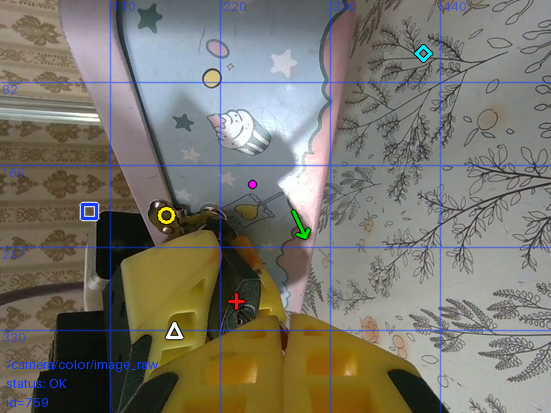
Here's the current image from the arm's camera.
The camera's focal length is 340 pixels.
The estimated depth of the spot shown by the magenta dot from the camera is 11.7 cm.
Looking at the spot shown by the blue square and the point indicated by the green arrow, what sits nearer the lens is the point indicated by the green arrow.
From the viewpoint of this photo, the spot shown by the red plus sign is 10.9 cm away.
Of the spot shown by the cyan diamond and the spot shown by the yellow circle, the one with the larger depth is the spot shown by the cyan diamond.
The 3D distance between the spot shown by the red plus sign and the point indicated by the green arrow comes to 4.0 cm.
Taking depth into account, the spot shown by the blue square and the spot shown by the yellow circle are 74.2 cm apart.
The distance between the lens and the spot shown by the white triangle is 10.8 cm.
